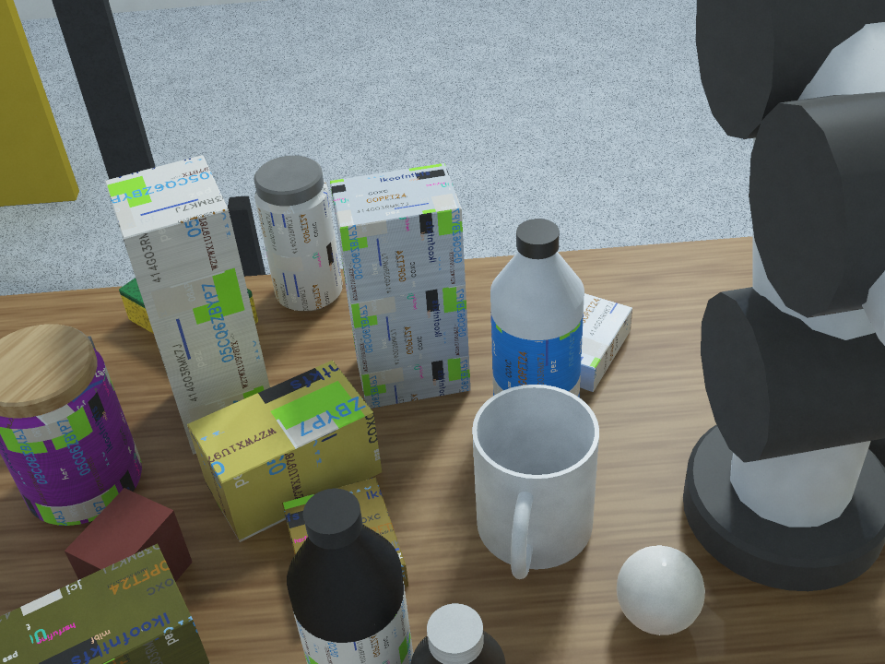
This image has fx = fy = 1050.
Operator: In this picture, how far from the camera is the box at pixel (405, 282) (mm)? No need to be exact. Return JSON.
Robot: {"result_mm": 776}
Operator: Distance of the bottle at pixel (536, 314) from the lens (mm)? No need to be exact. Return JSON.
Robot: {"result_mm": 739}
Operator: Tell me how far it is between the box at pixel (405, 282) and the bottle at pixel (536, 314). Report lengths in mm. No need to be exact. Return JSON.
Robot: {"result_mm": 105}
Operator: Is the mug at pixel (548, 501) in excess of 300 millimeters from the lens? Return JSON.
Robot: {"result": true}
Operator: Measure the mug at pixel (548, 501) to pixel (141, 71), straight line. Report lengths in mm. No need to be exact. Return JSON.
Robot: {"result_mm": 2865}
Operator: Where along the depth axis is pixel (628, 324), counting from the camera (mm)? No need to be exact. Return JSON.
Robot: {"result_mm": 895}
